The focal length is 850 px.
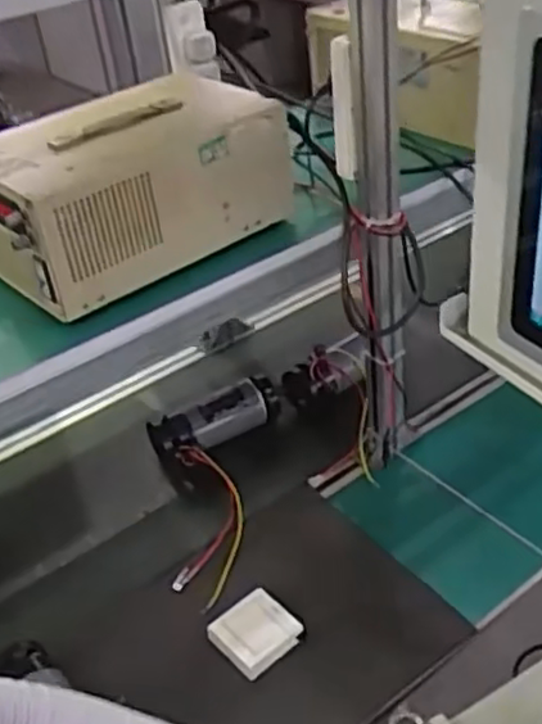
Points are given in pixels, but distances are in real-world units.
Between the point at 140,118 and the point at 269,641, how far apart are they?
619mm

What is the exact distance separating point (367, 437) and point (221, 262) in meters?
0.388

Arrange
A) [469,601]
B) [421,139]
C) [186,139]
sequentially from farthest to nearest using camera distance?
[421,139]
[469,601]
[186,139]

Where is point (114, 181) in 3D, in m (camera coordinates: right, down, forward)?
(-0.159, -0.184, 0.877)

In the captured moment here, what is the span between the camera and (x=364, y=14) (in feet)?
2.831

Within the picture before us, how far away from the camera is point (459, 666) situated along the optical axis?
1367 mm

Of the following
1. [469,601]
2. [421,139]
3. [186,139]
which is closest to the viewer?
[186,139]

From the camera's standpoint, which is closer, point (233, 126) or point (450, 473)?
point (233, 126)

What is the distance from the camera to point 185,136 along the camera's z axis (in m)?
0.913

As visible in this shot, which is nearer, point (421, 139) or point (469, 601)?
point (469, 601)

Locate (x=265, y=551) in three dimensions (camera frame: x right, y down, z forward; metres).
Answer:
(-0.008, 0.254, 1.130)

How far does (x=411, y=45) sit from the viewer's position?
1153 millimetres

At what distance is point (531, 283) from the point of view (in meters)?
0.747

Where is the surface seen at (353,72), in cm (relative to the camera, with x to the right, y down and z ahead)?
(9.2, -32.1, 94.5)

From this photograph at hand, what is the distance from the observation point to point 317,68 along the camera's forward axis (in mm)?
1295

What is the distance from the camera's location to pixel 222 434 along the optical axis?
1.267m

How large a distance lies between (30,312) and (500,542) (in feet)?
2.184

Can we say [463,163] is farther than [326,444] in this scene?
No

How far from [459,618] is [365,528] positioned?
21.2cm

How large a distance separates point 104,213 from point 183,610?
1.631 feet

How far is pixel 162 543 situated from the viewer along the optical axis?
3.784 feet

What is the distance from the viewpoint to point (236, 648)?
0.996 metres

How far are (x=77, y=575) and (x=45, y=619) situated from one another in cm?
8.7
